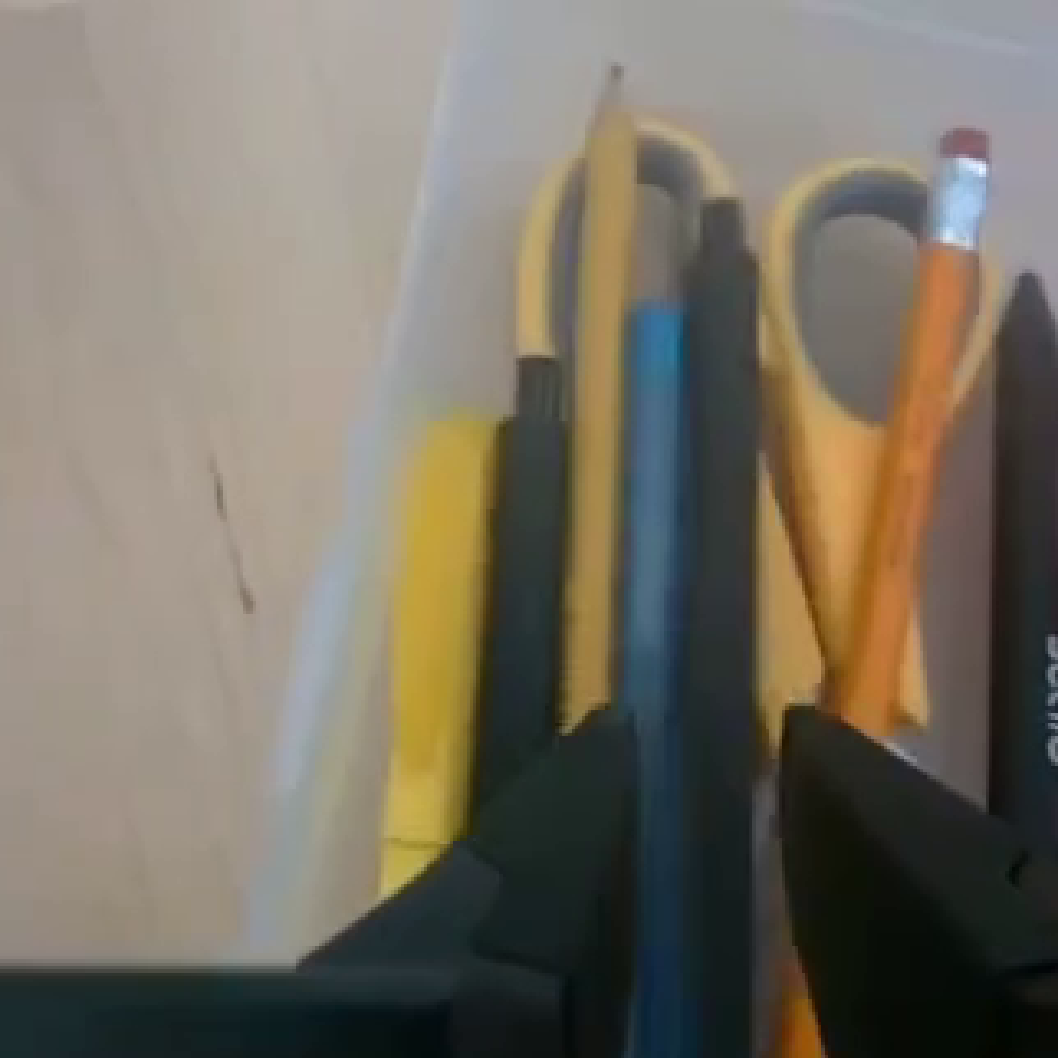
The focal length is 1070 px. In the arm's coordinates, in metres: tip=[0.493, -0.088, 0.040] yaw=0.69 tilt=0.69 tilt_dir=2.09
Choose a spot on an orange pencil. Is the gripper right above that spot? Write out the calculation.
Orange pencil: at (944, 297)
Where the gripper would land: (664, 799)
Gap right in the picture ≈ 0.041 m
Gap up in the picture ≈ 0.071 m
Picture right, in the arm's axes = (cos(yaw), sin(yaw)) = (cos(0.69), sin(0.69)) = (0.771, 0.637)
Picture up, in the arm's axes = (-sin(yaw), cos(yaw)) = (-0.637, 0.771)
Move = gap right × picture right + gap up × picture up = 0.041 × (0.771, 0.637) + 0.071 × (-0.637, 0.771) = (-0.014, 0.081) m
Goal = tip + move = (0.493, -0.088) + (-0.014, 0.081) = (0.479, -0.007) m
Distance to move = √((-0.014)² + 0.081²) = 0.082 m
Lined up (within 0.02 m)? 0.082 ≥ 0.02, so no
